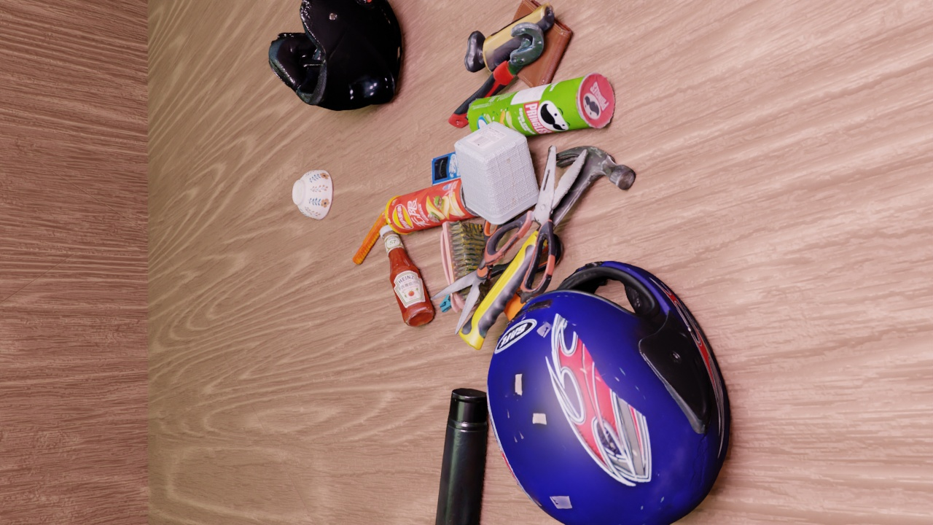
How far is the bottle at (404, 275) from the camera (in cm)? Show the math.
Edges: (384, 225), (423, 325)
Real span across the view ~ 19.3 cm
Span in pixels = sqrt((423 - 384)**2 + (325 - 225)**2) = 107 px
Focal length ~ 670 px
Depth = focal length * real span / span in pixels = 670 * 19.3 / 107 = 120.9 cm
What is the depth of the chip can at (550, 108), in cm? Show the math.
Edges: (467, 115), (615, 99)
Real span across the view ~ 21.4 cm
Span in pixels = sqrt((615 - 467)**2 + (115 - 99)**2) = 149 px
Depth = focal length * real span / span in pixels = 670 * 21.4 / 149 = 96.2 cm
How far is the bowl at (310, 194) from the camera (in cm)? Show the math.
Edges: (316, 169), (316, 219)
Real span across the view ~ 11.3 cm
Span in pixels = 219 - 169 = 50 px
Depth = focal length * real span / span in pixels = 670 * 11.3 / 50 = 151.4 cm
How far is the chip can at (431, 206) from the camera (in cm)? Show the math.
Edges: (385, 217), (463, 198)
Real span across the view ~ 13.5 cm
Span in pixels = sqrt((463 - 385)**2 + (217 - 198)**2) = 80 px
Depth = focal length * real span / span in pixels = 670 * 13.5 / 80 = 113.1 cm
